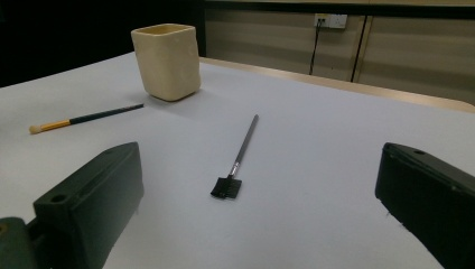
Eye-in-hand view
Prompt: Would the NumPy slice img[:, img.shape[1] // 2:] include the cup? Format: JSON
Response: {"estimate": "no"}

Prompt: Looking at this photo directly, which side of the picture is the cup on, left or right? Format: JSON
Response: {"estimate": "left"}

